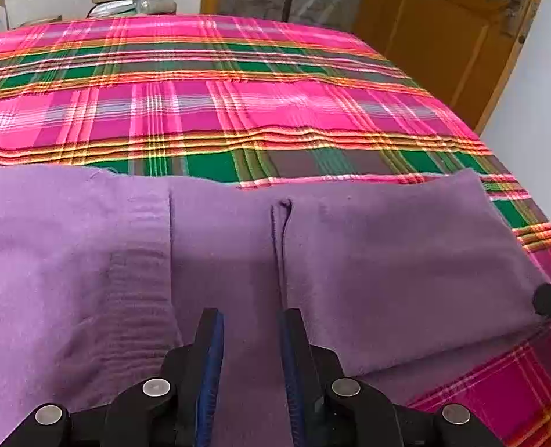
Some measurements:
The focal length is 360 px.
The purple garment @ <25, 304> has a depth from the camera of 4.7 inches.
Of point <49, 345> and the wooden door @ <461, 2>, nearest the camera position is point <49, 345>.
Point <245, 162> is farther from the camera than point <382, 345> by 4.0 inches.
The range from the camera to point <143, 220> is 6.4 inches.
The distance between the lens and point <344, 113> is 14.1 inches.
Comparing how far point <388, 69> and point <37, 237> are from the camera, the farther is point <388, 69>.
